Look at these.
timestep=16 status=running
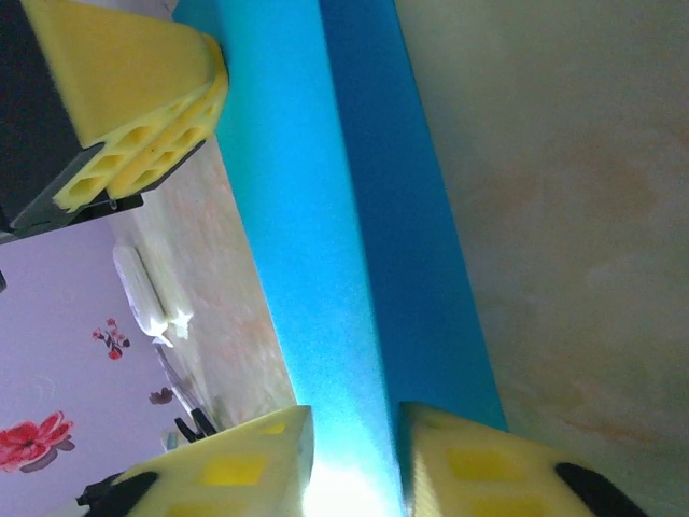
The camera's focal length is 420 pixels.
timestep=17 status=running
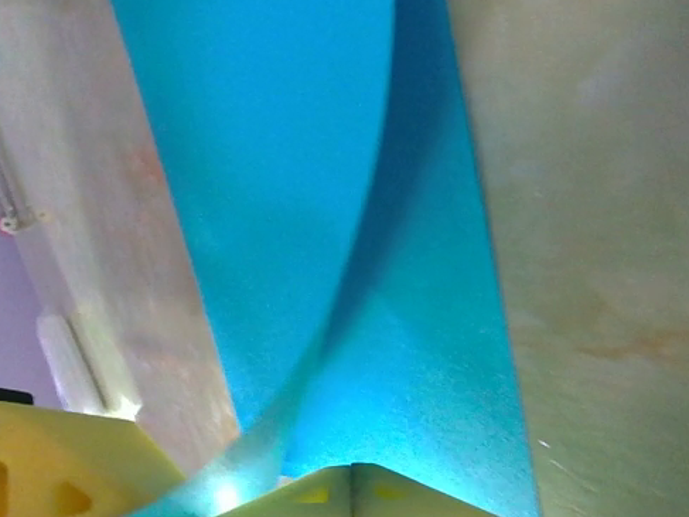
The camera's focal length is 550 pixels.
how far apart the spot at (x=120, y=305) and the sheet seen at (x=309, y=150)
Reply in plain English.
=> Going straight from the spot at (x=120, y=305) to the sheet seen at (x=309, y=150) covers 20.1 centimetres.
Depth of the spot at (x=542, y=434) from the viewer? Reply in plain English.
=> From the lens, the spot at (x=542, y=434) is about 7.6 centimetres away.
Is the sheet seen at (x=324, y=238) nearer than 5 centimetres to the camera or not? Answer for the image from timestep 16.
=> No.
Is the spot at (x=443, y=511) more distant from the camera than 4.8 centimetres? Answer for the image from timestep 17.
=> Yes.
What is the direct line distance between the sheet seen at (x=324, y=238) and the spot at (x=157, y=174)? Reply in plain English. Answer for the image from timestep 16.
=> Taking depth into account, the sheet seen at (x=324, y=238) and the spot at (x=157, y=174) are 8.5 centimetres apart.
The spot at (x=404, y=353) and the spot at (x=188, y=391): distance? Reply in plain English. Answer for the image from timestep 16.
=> Between the spot at (x=404, y=353) and the spot at (x=188, y=391), the distance is 54.7 centimetres.
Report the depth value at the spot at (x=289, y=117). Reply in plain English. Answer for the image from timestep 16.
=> Relative to the camera, the spot at (x=289, y=117) sits at a depth of 9.5 centimetres.
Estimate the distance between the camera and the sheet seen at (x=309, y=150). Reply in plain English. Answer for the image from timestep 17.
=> Along the camera's viewing axis, the sheet seen at (x=309, y=150) is 9.7 centimetres out.
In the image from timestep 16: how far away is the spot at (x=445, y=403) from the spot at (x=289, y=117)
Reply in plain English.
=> Between the spot at (x=289, y=117) and the spot at (x=445, y=403), the distance is 7.1 centimetres.
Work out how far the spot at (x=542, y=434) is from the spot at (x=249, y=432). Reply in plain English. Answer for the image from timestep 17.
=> The real-world distance between the spot at (x=542, y=434) and the spot at (x=249, y=432) is approximately 11.7 centimetres.
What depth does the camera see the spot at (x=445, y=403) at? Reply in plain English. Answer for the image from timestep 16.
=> From the lens, the spot at (x=445, y=403) is about 8.6 centimetres away.
